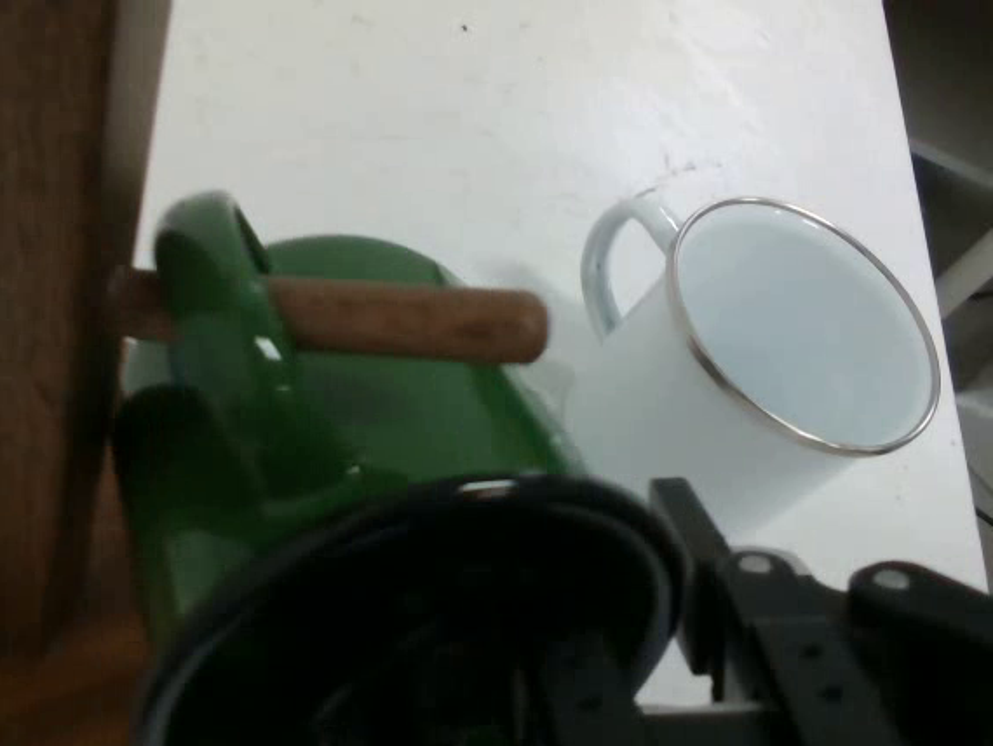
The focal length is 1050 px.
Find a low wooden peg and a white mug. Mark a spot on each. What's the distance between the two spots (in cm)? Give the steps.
Low wooden peg: at (401, 323), depth ≈ 12.3 cm
White mug: at (783, 351), depth ≈ 32.8 cm
Difference in the image plane ≈ 11.2 cm
Depth difference = 32.8 - 12.3 = 20.5 cm
Straight-line distance = √(difference in the image plane² + depth difference²) = √(11.2² + 20.5²) = 23.4 cm
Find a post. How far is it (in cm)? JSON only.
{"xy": [9, 297], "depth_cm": 12.4}
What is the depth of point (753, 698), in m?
0.12
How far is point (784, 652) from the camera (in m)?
0.12
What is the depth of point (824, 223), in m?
0.31
